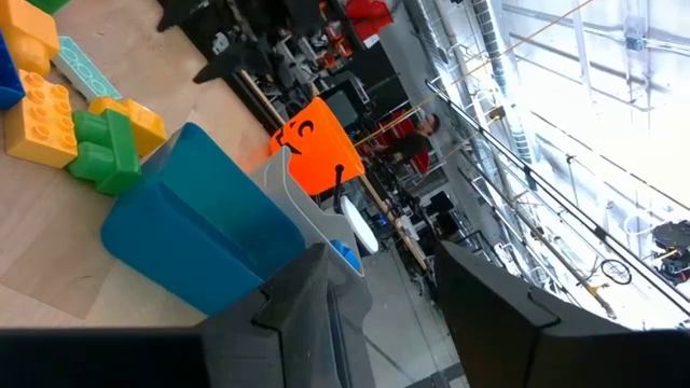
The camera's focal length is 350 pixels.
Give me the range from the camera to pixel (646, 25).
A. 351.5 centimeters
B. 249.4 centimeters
B. 249.4 centimeters
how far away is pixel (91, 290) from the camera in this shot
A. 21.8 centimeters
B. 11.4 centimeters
A. 21.8 centimeters
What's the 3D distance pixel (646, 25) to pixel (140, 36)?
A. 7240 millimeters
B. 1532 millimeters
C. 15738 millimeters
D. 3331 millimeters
D. 3331 millimeters
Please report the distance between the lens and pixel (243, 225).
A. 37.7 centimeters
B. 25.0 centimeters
A. 37.7 centimeters
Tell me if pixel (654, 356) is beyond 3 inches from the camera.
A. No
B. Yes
A. No
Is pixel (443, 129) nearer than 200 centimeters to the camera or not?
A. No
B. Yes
A. No
